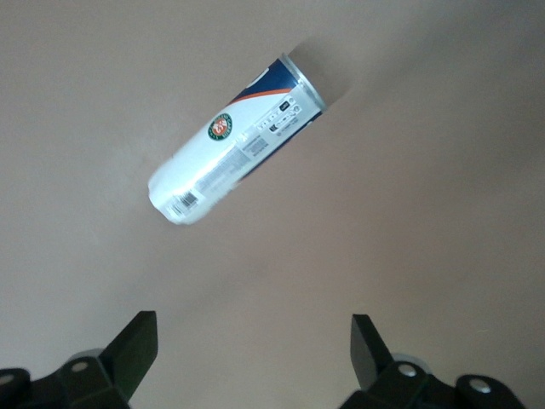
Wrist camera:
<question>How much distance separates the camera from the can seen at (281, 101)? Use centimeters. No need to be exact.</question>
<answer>32cm</answer>
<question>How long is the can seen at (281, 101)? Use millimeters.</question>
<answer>210mm</answer>
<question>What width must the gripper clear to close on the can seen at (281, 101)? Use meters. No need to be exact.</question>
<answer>0.07m</answer>
